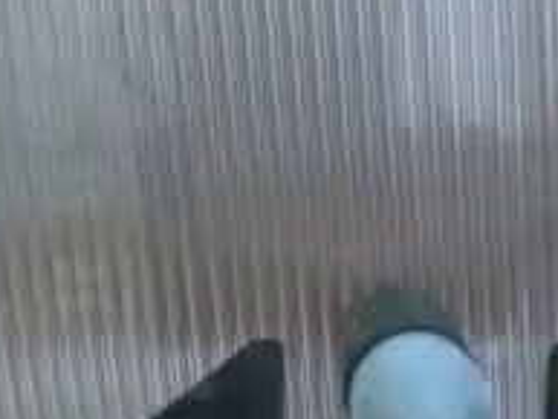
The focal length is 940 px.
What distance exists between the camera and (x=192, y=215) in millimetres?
143

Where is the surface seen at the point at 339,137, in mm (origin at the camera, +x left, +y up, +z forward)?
(-9, 11, 142)

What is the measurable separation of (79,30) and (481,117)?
0.061m

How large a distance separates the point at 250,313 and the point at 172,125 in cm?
3.1

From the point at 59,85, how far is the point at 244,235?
35 millimetres

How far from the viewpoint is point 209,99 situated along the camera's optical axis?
0.463ft

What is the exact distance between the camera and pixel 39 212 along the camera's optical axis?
143mm

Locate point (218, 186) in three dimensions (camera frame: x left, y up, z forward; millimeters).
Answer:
(9, 3, 143)

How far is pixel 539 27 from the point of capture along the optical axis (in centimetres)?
14.0

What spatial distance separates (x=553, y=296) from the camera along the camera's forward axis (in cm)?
14.5

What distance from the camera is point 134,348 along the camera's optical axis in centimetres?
14.6

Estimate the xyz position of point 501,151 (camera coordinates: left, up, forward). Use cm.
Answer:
(-3.4, 0.9, 14.2)

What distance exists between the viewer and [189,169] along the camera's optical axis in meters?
0.142

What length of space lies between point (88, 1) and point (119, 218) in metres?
0.032

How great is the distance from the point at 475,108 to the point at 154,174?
0.162 feet

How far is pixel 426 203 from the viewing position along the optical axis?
0.470 ft

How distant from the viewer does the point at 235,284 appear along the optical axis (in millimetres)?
145
